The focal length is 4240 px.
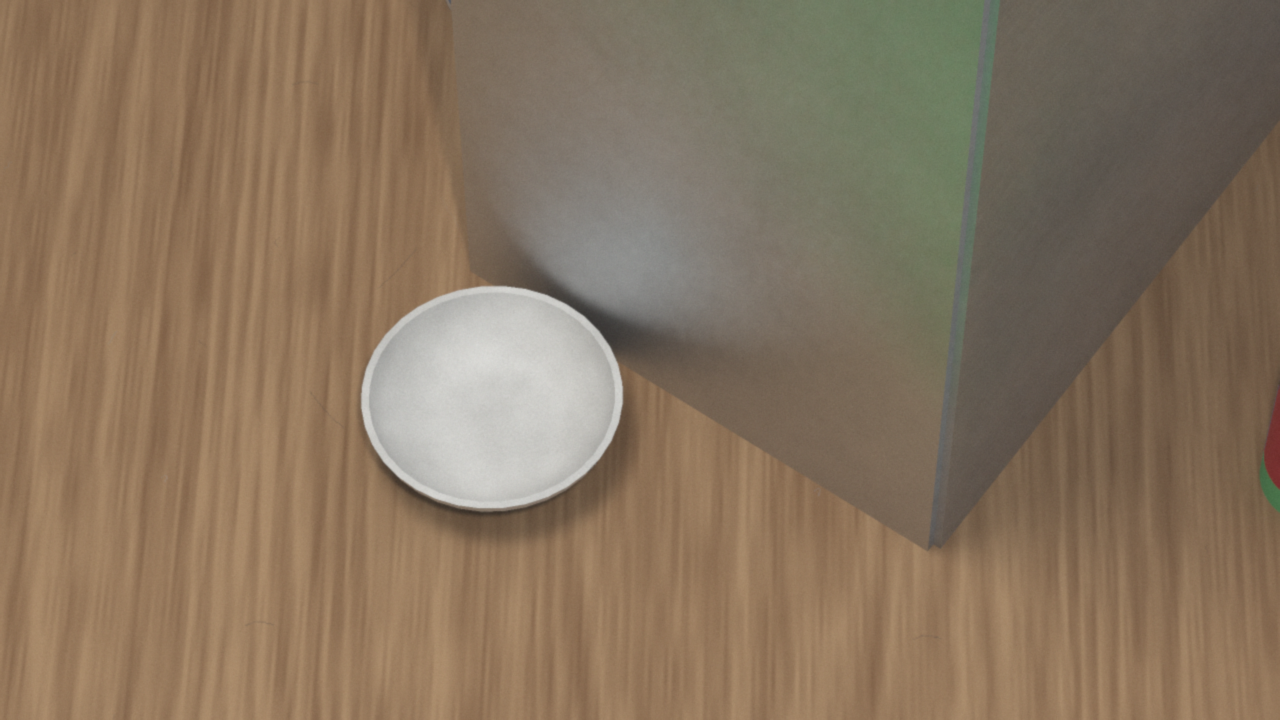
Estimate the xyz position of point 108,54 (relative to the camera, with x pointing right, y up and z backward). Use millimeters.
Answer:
(-227, 130, -1810)

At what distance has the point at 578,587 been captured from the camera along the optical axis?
166.9 cm

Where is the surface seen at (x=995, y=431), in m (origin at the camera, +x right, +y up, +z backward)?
(0.139, -0.028, -1.655)

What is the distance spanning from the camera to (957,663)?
165.0 cm

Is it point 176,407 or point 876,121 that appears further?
point 176,407

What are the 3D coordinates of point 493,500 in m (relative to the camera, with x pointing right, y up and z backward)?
(-0.058, -0.056, -1.679)

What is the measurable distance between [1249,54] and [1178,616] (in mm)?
226

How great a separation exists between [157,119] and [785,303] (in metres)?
0.33

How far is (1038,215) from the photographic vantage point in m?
1.55

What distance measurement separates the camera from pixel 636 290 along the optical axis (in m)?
1.67

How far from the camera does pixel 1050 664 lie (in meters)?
1.65

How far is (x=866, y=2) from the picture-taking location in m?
1.42

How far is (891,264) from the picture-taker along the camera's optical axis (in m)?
1.53

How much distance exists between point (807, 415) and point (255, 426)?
8.92 inches

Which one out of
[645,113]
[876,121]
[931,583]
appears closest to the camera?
[876,121]

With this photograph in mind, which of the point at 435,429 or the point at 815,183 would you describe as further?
the point at 435,429

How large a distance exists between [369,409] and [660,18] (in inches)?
9.92

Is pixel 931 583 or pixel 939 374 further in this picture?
pixel 931 583

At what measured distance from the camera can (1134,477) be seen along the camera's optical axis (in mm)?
1695

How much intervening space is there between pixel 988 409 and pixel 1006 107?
0.21 m

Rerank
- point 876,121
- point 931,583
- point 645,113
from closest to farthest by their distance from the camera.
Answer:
1. point 876,121
2. point 645,113
3. point 931,583

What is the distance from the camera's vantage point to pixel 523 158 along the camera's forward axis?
1649 millimetres

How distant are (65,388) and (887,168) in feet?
1.32
